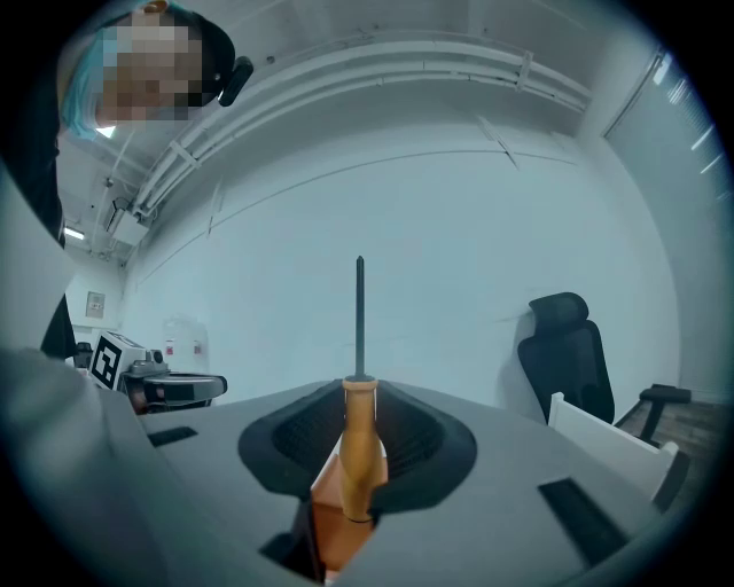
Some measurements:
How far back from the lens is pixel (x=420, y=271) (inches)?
Close to 31.4 in.
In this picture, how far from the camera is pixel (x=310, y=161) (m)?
1.108 m, roughly.
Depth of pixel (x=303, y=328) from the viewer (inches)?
Roughly 34.3 in.
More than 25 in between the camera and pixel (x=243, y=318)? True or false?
True
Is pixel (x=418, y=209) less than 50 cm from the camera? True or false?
False
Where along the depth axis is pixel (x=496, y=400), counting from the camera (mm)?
It's roughly 607 mm from the lens.
